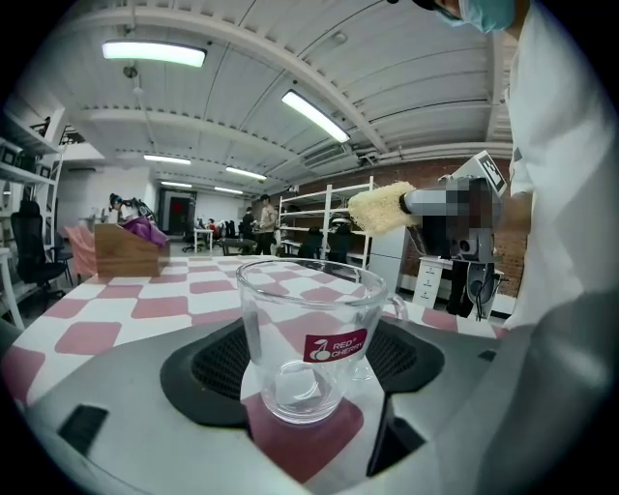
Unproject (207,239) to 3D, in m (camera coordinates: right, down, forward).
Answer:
(-3.882, -0.307, 4.822)

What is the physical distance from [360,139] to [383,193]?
328.1 centimetres

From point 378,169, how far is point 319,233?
1.933 m

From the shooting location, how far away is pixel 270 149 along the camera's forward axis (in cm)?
297.1

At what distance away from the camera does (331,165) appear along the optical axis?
3316 millimetres

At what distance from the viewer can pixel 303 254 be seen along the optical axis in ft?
9.995

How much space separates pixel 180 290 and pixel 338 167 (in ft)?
12.740

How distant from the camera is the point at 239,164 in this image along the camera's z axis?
398.9 centimetres

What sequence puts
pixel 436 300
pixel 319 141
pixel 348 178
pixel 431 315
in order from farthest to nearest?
pixel 348 178
pixel 319 141
pixel 436 300
pixel 431 315

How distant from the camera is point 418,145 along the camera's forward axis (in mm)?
2205

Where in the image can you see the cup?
(311, 334)

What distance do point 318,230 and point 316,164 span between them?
5.664ft

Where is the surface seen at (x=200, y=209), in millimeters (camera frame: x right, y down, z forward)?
(-4541, -1578, 5097)

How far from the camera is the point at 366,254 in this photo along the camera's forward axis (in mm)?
2414

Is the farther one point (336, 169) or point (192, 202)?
point (192, 202)

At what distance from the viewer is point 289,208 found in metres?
4.430

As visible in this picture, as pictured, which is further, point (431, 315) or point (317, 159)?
point (317, 159)

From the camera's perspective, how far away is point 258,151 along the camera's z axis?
128.33 inches
